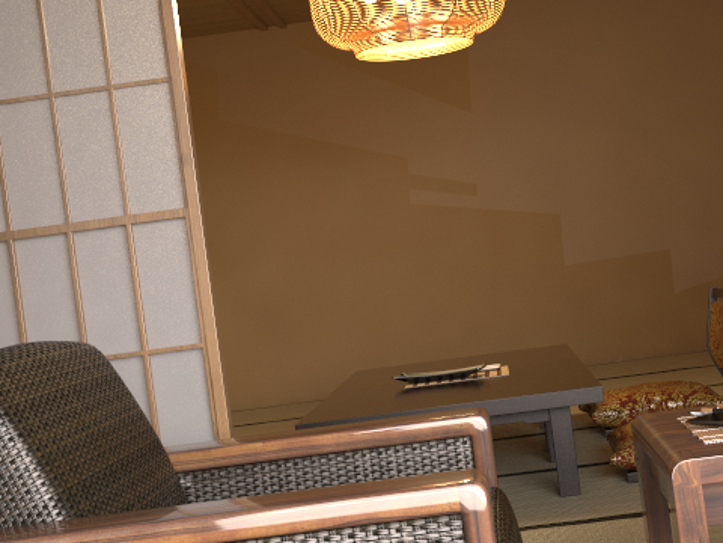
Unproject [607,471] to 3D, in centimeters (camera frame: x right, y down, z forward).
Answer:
(87, 71, 469)

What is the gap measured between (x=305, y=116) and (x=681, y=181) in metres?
2.53

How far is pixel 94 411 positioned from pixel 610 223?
6.82 metres

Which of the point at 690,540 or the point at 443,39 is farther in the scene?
the point at 443,39

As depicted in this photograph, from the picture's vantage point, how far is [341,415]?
14.5ft

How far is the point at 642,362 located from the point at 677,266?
720 millimetres

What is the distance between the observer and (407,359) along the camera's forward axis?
349 inches

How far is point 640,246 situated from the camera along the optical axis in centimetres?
871

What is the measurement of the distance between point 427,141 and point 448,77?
440 millimetres

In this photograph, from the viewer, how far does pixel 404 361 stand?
8.87 m

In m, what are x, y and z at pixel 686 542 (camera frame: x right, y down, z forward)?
(0.45, 0.38, 1.85)

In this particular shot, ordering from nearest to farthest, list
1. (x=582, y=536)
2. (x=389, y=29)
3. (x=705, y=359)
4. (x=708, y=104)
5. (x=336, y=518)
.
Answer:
(x=336, y=518) → (x=582, y=536) → (x=389, y=29) → (x=705, y=359) → (x=708, y=104)

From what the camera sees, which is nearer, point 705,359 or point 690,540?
point 690,540

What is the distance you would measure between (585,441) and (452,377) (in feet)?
2.42

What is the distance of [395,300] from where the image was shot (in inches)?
349

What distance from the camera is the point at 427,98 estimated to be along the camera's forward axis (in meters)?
8.84

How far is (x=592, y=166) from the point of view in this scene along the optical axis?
8.73 metres

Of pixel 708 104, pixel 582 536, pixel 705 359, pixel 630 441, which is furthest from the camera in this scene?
pixel 708 104

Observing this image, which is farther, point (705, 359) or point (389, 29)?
point (705, 359)

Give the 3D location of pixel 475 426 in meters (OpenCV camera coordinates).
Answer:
(0.21, 0.29, 2.49)

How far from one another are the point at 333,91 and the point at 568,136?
1585 millimetres

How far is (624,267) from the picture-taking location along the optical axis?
8720 mm

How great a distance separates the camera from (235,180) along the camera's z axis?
8.96m
